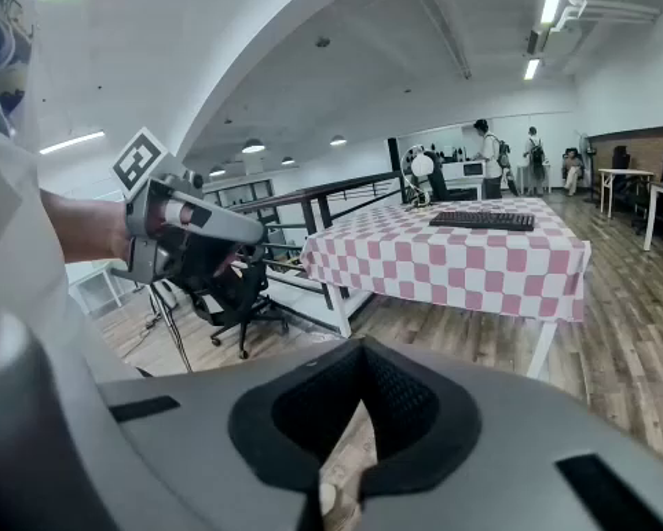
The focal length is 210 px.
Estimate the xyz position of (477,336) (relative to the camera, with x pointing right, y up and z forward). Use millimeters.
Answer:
(890, -471, 1096)

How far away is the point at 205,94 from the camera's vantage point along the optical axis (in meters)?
1.69

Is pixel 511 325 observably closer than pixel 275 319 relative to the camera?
Yes

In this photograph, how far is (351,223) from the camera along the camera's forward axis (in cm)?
138.0

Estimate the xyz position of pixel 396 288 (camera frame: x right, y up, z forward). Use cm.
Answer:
(31.3, -11.5, 97.9)

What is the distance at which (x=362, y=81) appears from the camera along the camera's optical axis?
13.238 ft

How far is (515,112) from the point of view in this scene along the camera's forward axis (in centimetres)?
348.3

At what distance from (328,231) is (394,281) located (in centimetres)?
56.1

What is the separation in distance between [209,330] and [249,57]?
103.45 inches

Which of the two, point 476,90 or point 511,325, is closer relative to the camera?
point 511,325

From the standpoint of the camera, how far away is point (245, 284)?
5.227 ft

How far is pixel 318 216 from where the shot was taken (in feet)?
5.10

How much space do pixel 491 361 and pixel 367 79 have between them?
19.676ft

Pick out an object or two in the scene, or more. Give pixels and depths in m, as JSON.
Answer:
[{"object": "keyboard", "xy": [483, 219], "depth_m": 0.764}]

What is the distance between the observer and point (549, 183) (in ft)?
11.52

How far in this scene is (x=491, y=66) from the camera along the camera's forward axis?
9.727ft

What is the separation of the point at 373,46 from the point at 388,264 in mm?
4608

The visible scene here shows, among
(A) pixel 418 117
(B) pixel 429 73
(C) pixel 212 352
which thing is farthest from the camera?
(A) pixel 418 117
